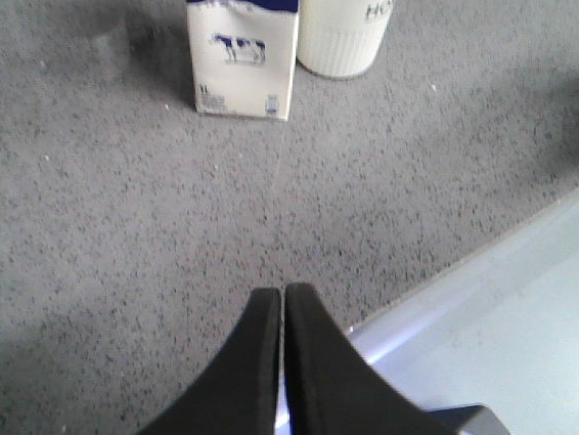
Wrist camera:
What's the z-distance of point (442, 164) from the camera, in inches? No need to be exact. 15 inches
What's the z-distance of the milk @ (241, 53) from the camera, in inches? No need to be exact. 14 inches
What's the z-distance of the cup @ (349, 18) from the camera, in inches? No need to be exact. 15 inches
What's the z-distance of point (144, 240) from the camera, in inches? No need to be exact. 14 inches
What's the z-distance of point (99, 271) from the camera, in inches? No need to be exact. 13 inches
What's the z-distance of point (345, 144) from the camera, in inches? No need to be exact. 15 inches
